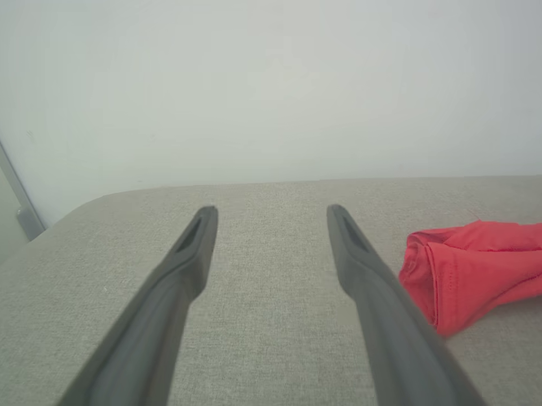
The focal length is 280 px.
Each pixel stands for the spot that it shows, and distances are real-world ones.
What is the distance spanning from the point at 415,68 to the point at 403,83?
0.116ft

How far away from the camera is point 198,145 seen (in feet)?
2.183

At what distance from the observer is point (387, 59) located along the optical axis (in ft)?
1.784

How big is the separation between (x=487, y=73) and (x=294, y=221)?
0.547 m

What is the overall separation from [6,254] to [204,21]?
768 millimetres

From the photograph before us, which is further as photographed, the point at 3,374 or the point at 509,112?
the point at 509,112

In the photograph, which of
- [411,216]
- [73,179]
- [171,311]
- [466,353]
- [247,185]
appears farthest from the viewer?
[73,179]

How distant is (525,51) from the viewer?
0.514m

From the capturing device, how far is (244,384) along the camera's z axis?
200mm

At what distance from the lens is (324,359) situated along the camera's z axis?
20.8 cm

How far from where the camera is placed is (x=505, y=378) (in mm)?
182

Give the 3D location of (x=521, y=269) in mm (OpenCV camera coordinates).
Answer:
(195, 52, 204)

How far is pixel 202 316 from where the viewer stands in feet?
0.818

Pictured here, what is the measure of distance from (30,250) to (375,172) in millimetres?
671

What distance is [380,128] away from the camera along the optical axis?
615 millimetres

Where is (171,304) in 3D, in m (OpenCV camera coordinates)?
(-0.025, 0.025, 0.069)

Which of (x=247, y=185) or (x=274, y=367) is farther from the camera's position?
(x=247, y=185)

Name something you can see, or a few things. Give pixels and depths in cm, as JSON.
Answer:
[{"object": "garment", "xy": [492, 265], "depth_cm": 20.3}]
